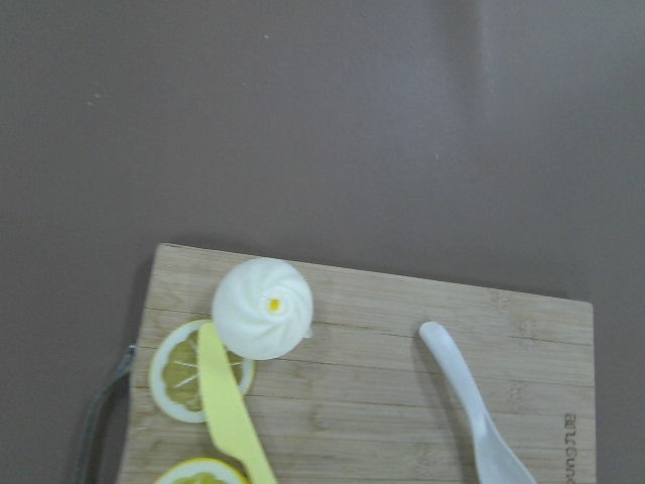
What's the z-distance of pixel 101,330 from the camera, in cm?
about 21.4cm

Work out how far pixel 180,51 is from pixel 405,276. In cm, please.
about 16.5cm

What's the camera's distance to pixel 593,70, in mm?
about 320mm

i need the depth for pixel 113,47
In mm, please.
about 234mm

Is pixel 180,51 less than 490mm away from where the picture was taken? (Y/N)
Y

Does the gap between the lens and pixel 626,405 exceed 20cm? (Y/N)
Y

